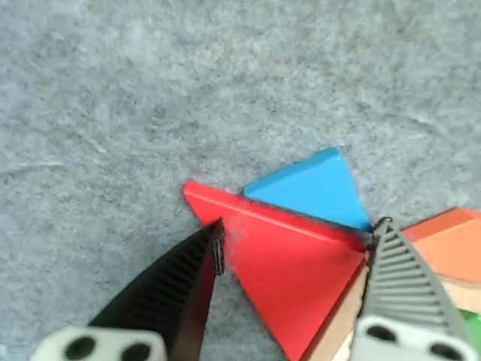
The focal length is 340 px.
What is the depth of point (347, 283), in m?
0.129
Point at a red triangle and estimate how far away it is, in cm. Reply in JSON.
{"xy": [294, 264], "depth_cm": 12.6}
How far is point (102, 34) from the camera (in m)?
0.101
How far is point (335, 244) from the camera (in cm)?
12.1
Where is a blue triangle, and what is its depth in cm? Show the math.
Location: (313, 188)
Edges: (305, 214), (325, 149)
Span in the image = √((325 - 305)² + (214 - 149)²) = 68 px
True span ≈ 2.3 cm
Depth = focal length × true span / span in the image = 340 × 2.3 / 68 = 11.5 cm
